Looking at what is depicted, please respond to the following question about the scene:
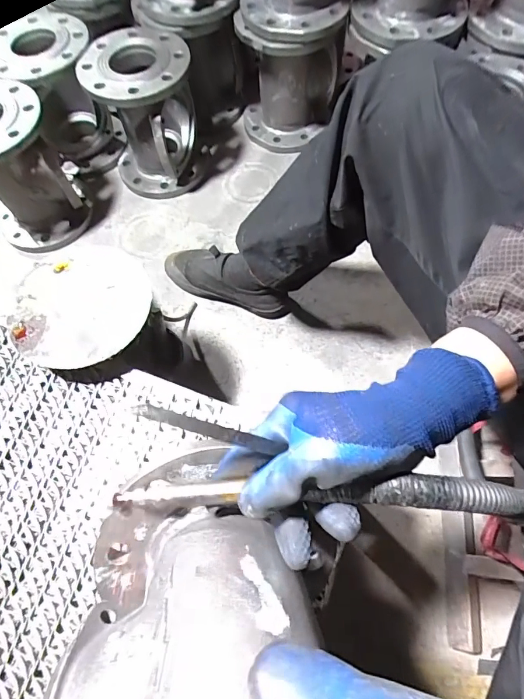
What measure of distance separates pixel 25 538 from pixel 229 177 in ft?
2.537

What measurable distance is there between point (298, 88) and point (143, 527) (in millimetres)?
864

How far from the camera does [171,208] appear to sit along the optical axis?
873 mm

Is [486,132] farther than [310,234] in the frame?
No

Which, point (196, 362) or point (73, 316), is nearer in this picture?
point (73, 316)

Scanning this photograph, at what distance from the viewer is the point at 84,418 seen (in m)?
0.480

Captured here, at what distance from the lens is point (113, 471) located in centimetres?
45.1

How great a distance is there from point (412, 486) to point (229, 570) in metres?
0.122

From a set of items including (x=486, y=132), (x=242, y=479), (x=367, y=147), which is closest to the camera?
(x=242, y=479)

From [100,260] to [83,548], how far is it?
1.075ft

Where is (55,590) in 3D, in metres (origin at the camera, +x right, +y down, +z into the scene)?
(-0.202, 0.235, 0.404)

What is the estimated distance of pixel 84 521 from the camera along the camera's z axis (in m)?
0.429

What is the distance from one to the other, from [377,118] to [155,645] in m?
0.418

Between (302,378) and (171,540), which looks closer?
(171,540)

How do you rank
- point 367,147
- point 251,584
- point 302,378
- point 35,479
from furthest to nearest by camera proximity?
point 302,378, point 35,479, point 367,147, point 251,584

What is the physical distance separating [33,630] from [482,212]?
1.789 ft

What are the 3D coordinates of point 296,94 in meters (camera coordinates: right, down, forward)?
(0.071, -0.529, 0.859)

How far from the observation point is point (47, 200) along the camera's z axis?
0.767 m

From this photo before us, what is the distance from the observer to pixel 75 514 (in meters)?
0.432

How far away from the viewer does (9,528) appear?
431mm

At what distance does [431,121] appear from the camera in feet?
1.123

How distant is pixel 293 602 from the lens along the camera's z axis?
24.2cm

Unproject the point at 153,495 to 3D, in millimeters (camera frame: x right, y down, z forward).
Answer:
(-77, 103, 292)
